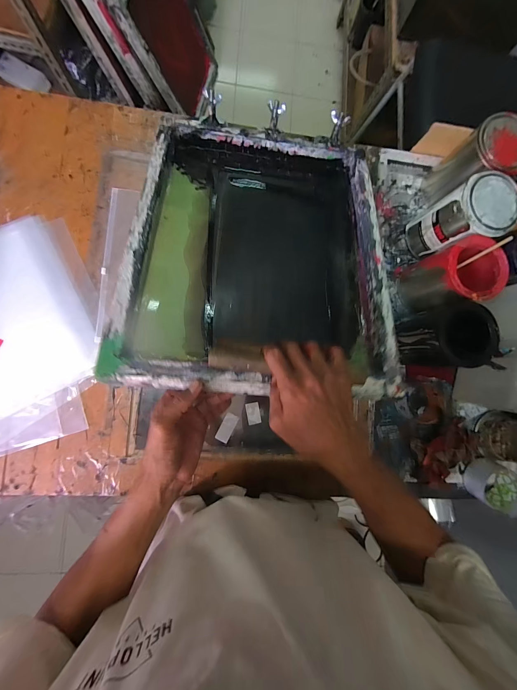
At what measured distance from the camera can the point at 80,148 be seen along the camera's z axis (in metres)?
0.526

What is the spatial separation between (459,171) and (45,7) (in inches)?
51.43

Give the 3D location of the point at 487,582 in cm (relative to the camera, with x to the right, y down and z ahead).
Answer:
(21.8, 22.6, 26.1)

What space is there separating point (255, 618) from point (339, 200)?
610 mm

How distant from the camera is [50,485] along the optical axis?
19.23 inches

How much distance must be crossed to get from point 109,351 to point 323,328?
12.15 inches

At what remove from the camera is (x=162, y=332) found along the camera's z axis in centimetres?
40.2

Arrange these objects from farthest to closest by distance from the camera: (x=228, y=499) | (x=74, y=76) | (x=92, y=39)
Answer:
(x=74, y=76), (x=92, y=39), (x=228, y=499)

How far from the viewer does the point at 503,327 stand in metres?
0.466

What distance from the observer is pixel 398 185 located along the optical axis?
1.961 ft

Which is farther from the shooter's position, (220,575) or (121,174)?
(121,174)

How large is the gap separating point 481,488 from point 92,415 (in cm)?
77.4

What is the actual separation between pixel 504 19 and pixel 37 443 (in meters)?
1.607

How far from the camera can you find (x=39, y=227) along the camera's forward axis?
50.9 centimetres

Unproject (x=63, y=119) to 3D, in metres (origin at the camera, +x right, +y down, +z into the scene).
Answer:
(-0.370, -0.428, 0.519)

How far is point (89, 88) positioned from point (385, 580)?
1843 mm

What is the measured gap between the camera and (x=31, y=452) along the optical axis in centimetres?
49.1

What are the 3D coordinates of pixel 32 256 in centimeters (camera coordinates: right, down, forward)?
(-41.0, -16.1, 49.8)

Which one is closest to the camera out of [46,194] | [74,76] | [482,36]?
[46,194]

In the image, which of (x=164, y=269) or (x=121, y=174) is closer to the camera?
(x=164, y=269)

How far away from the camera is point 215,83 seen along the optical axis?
4.226 feet

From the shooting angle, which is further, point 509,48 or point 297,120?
point 297,120

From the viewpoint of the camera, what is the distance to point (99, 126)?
0.532 metres
